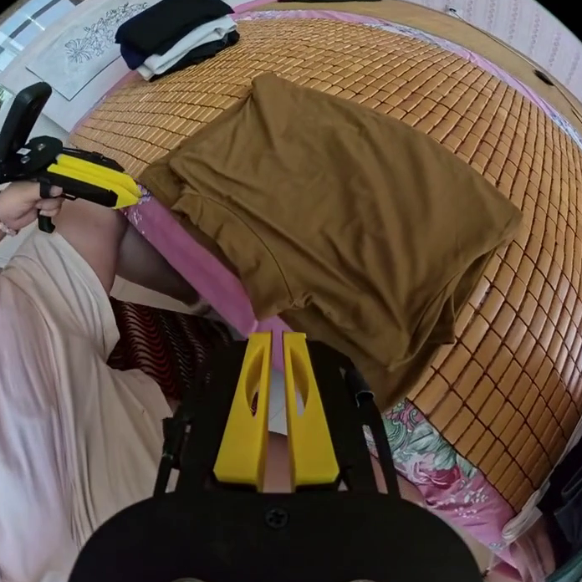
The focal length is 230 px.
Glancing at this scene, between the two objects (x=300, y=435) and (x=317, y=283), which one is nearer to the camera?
(x=300, y=435)

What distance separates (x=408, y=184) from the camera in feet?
0.737

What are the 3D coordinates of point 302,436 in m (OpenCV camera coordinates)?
(0.004, 0.043, 0.061)

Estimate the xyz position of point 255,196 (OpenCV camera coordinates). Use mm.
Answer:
(-37, -103, 245)

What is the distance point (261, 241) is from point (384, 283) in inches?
4.85

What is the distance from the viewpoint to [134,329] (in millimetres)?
296

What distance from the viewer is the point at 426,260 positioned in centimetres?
20.2

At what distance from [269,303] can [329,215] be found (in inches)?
4.14

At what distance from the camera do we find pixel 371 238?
21.4 centimetres

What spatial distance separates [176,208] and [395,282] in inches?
10.17

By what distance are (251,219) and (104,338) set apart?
0.240 meters

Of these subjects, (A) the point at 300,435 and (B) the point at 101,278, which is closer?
(A) the point at 300,435

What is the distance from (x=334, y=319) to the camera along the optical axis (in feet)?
0.655

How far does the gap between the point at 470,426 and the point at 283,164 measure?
13.15 inches

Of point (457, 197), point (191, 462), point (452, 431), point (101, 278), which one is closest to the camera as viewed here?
point (191, 462)

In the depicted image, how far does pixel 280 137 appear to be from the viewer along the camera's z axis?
26.6 centimetres

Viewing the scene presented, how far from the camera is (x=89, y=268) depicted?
9.40 inches

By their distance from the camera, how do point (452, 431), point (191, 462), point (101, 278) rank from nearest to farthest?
point (191, 462) → point (452, 431) → point (101, 278)

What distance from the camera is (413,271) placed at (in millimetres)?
201

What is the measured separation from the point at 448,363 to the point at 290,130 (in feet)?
1.035

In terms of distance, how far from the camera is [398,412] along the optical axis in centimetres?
17.8

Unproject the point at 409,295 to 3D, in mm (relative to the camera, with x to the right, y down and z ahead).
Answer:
(106, 1, 196)

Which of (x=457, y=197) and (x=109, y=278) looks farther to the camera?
(x=109, y=278)
